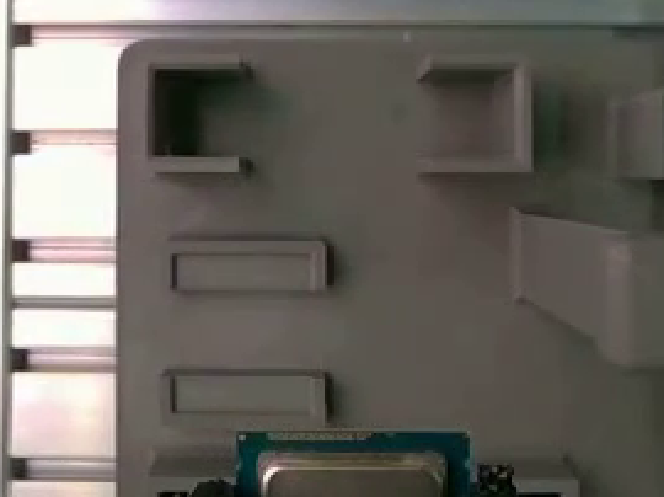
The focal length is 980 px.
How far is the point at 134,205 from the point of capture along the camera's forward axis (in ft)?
1.144

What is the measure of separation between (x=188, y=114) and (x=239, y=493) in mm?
213

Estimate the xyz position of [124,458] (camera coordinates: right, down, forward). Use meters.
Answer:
(-0.075, 0.075, 0.356)

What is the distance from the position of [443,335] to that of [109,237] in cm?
12.6

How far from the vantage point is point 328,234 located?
35.0 cm

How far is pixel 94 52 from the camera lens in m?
0.351

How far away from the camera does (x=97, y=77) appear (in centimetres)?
35.2

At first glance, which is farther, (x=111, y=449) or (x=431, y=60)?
(x=111, y=449)

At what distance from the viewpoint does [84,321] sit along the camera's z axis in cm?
35.9

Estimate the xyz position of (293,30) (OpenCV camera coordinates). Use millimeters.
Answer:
(-14, -80, 352)

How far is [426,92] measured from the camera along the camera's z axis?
0.347 m

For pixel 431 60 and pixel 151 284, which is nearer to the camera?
pixel 431 60

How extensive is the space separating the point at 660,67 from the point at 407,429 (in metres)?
0.158

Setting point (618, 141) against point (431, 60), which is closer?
point (431, 60)

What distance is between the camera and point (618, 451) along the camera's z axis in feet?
1.183

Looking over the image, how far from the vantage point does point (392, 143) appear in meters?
0.348

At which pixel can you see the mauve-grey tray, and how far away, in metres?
(375, 323), 0.354 metres

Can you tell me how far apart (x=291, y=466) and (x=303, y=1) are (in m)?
0.233
